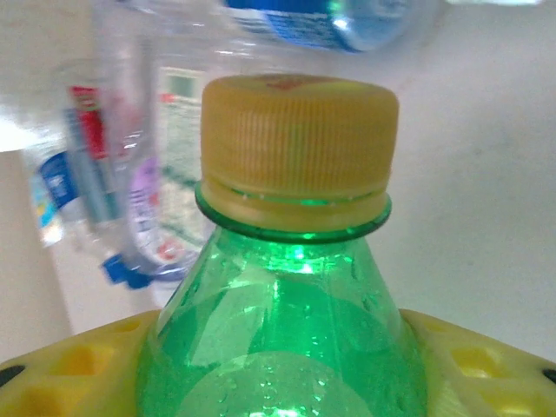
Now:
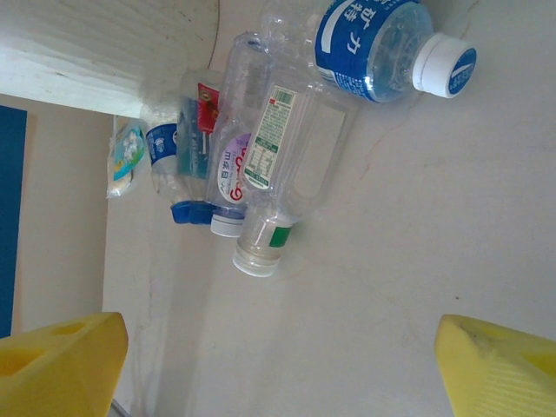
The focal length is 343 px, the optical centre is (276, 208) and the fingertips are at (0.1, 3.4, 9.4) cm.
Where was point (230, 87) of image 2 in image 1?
[109, 83]
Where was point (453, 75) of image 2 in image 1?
out of view
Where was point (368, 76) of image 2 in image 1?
[339, 5]
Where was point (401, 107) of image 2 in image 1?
[405, 49]
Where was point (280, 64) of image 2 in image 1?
[170, 23]
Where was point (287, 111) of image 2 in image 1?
[197, 112]
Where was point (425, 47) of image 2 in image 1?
out of view
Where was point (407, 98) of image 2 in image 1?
[413, 29]
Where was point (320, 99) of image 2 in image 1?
[250, 74]
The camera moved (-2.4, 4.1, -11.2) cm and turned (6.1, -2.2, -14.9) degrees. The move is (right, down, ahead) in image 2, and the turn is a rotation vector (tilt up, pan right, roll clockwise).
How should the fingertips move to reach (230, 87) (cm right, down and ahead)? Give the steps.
Same point in image 1: (109, 83)
Lens distortion: small
Corrected for the turn = (109, 83) rotated by (-6.1, 2.2, 14.9) degrees = (162, 90)
Parallax in x = 162 - 230 = -68 px
Pixels from centre = 162 - 276 = -114 px
Depth = (focal length × move right - pixels from centre × move ahead) / parallax = (343 × (-2.4) - (-114) × (-11.2)) / (-68) = (-823.2 - 1276.8) / (-68) = -2100 / (-68) = 30.9 cm
Right of the camera = (x - centre x) × depth / focal length = (230 - 276) × 30.9 / 343 = -4.1 cm
Down from the camera = (y - centre y) × depth / focal length = (87 - 208) × 30.9 / 343 = -10.9 cm
From the fingertips = (right, down, depth) - fingertips = (-4.1, -10.9, 30.9) - (0.1, 3.4, 9.4) = (-4.2, -14.3, 21.5) cm
Would closing now pinch that exact spot? no
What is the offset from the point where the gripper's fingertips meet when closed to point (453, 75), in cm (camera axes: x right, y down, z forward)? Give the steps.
Same point in image 1: out of view, so can't triangulate
Depth ≈ 18.3 cm
Right of the camera ≈ 9.6 cm
Down from the camera ≈ -7.2 cm
From the fingertips = (right, down, depth) - fingertips = (9.6, -7.2, 18.3) - (0.1, 3.4, 9.4) = (9.5, -10.6, 8.9) cm
Would closing now pinch that exact spot? no
